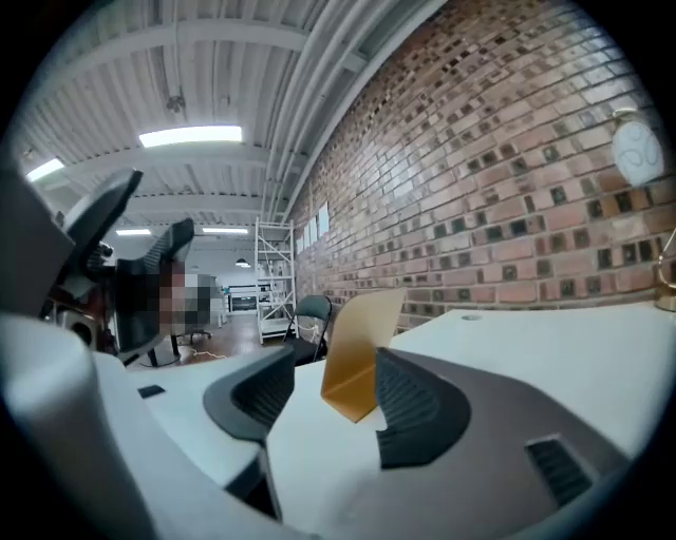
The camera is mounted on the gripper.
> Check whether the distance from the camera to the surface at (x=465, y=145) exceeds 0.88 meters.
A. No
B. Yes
A.
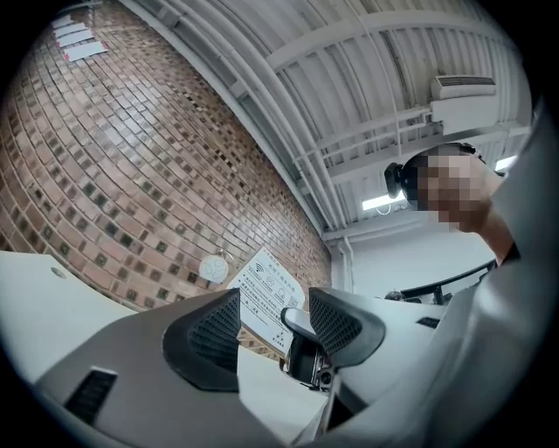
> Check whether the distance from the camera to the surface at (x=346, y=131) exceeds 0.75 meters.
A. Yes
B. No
A.
